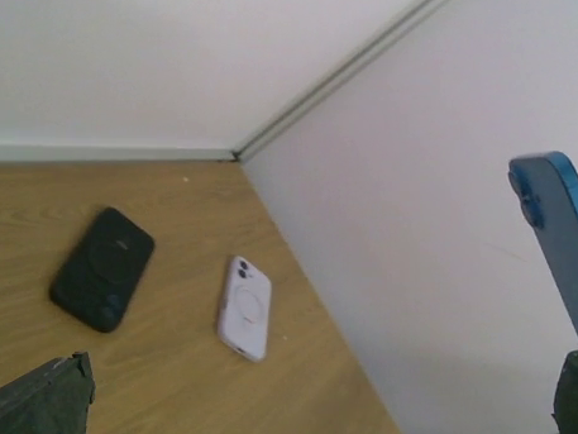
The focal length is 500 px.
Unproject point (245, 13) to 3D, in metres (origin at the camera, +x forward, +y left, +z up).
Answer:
(0.557, 0.048, 0.230)

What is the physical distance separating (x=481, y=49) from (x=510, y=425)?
629 millimetres

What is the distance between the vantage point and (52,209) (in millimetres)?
538

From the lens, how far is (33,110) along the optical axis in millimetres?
519

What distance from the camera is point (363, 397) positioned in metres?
0.813

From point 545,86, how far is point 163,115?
575 mm

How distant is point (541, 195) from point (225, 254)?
0.546 metres

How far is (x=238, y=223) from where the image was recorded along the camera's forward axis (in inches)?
31.83

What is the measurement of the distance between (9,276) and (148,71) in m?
0.257

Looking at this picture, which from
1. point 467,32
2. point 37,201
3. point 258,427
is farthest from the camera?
point 467,32

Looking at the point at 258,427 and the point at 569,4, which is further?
the point at 569,4

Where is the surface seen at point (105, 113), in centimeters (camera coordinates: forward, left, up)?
(59.6, 21.7, 12.3)

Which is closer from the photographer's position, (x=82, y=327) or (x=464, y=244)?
(x=82, y=327)

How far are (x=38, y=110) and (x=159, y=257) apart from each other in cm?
21.4

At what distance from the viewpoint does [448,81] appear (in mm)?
803

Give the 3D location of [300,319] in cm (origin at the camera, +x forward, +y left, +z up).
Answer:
(79.6, -1.9, -16.3)

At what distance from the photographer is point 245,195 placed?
87.6 centimetres

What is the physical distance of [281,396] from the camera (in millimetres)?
658

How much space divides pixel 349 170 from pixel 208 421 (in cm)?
50.5

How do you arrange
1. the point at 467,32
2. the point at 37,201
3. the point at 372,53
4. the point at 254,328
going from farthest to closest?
the point at 372,53 → the point at 467,32 → the point at 254,328 → the point at 37,201

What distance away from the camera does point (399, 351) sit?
2.916ft

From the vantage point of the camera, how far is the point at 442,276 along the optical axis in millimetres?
843

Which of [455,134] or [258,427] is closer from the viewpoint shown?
[258,427]
